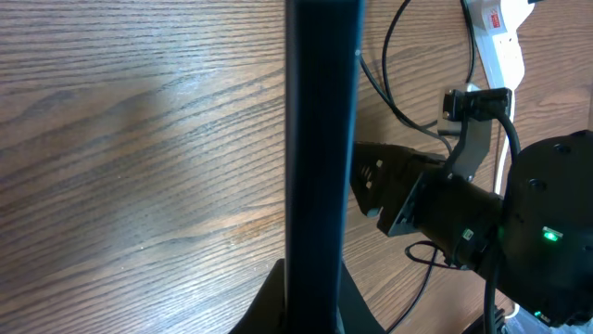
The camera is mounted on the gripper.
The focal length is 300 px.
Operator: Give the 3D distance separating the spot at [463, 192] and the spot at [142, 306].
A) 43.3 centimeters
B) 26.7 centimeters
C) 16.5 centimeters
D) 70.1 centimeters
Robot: B
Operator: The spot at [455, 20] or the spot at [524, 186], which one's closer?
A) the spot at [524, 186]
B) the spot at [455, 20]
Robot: A
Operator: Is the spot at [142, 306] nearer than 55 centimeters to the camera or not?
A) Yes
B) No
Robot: A
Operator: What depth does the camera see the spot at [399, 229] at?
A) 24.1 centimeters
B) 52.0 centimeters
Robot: A
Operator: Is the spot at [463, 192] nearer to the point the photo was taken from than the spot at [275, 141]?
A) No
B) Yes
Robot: B
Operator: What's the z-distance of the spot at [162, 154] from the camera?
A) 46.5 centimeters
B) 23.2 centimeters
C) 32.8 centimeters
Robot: B
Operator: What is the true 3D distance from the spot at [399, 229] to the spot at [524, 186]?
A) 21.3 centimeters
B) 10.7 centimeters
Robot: B
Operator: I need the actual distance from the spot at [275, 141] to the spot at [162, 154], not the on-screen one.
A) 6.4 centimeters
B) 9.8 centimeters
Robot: B
